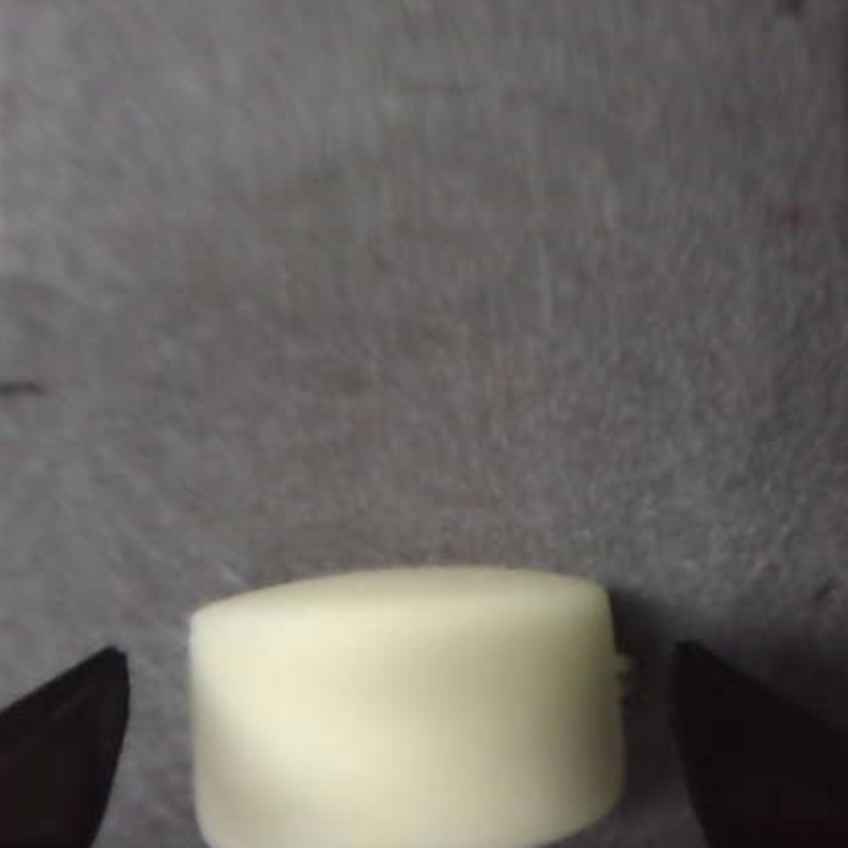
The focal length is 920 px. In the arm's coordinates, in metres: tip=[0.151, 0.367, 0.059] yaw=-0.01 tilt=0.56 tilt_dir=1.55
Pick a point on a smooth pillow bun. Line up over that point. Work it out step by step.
Smooth pillow bun: at (403, 715)
Where the gripper would land: (407, 677)
Error right in the image ~ 0.000 m
Error up in the image ~ -0.004 m
Image right, in the arm's axes = (cos(yaw), sin(yaw)) = (cos(-0.01), sin(-0.01)) = (1.000, -0.010)
Image up, in the arm's axes = (-sin(yaw), cos(yaw)) = (0.010, 1.000)
Move = error right * image right + error up * image up = 0.000 * (1.000, -0.010) + (-0.004) * (0.010, 1.000) = (0.000, -0.004) m
Target = tip + move = (0.151, 0.367) + (0.000, -0.004) = (0.151, 0.363) m
Distance to move = sqrt(0.000**2 + (-0.004)**2) = 0.004 m
Lined up before the move (within 0.02 m)? 0.004 < 0.02, so yes
